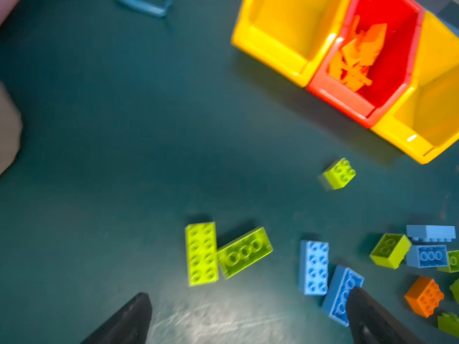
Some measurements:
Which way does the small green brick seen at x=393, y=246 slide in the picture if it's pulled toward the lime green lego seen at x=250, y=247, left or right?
Left

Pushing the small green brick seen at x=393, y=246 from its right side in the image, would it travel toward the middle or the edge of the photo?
The middle

